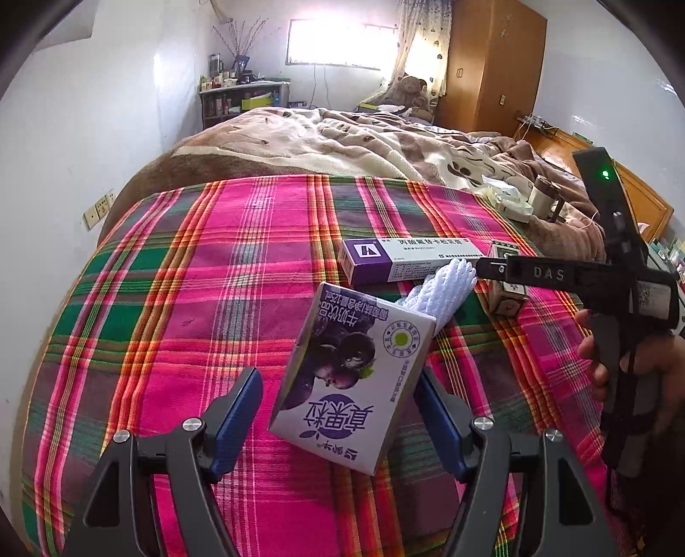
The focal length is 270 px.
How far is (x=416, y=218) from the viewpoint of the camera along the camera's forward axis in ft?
0.961

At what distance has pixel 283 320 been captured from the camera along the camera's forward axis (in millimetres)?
170

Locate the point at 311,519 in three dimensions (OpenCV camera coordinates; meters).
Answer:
(-0.014, 0.110, 0.084)

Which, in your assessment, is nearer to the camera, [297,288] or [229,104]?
[297,288]

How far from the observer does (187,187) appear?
307mm

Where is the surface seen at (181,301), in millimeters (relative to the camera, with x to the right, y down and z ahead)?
(-119, 15, 171)

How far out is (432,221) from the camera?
0.293 m

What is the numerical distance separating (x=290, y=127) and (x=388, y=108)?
5.152 ft

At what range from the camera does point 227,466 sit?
61mm

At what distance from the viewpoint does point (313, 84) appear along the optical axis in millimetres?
1970

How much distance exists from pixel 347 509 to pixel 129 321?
0.625ft

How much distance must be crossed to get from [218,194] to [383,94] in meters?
2.327

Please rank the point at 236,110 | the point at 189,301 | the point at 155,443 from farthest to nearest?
the point at 236,110
the point at 189,301
the point at 155,443

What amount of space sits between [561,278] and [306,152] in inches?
24.92

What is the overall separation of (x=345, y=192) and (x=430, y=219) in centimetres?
10.7

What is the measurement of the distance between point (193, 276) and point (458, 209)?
0.328 metres

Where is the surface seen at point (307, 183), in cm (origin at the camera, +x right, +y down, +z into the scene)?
(-4.5, -12.3, 32.7)

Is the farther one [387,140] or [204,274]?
[387,140]

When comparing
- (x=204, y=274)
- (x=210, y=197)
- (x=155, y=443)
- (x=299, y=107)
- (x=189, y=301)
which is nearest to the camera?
(x=155, y=443)

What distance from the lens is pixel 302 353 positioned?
10.2cm

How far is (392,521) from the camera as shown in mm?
84

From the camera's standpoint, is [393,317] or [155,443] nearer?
[155,443]

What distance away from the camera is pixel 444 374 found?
15.1 centimetres
